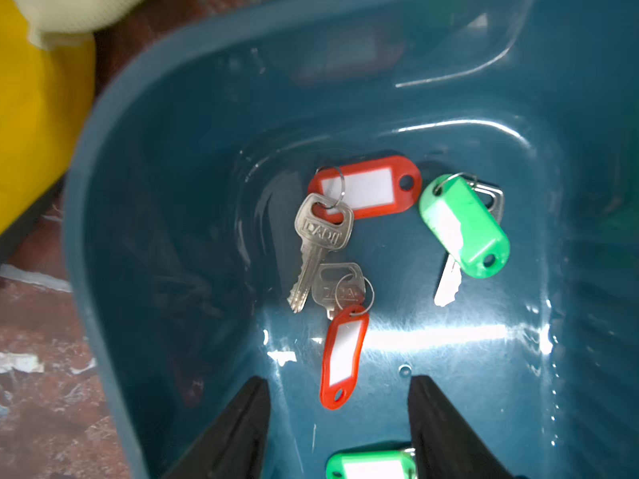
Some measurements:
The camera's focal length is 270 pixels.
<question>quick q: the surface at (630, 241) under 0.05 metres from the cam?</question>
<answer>no</answer>
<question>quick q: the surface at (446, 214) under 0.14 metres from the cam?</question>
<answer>yes</answer>
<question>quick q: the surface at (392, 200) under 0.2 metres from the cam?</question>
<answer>yes</answer>
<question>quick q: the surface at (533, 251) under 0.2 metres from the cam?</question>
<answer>yes</answer>
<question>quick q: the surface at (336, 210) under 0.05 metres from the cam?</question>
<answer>no</answer>
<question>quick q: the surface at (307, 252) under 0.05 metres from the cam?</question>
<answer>no</answer>
